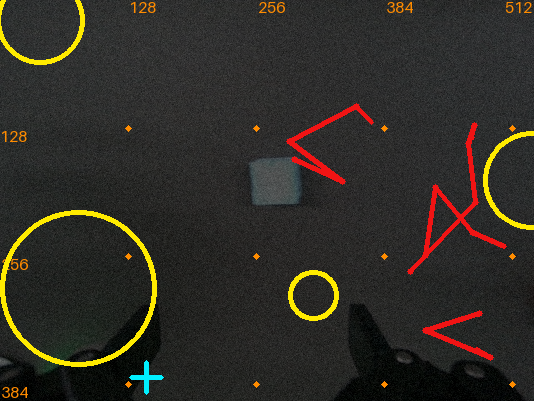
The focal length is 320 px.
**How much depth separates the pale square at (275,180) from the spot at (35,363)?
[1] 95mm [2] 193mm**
[2] 193mm

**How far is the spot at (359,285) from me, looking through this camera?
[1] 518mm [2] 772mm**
[1] 518mm

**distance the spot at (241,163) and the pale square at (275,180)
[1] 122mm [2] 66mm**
[2] 66mm

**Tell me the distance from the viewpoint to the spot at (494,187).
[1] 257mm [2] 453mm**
[2] 453mm

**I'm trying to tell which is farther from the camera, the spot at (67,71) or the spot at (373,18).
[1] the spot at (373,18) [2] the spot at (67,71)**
[2] the spot at (67,71)

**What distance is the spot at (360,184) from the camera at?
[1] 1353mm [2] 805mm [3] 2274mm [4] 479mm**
[4] 479mm

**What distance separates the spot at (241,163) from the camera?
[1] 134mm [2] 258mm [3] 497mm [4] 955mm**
[3] 497mm

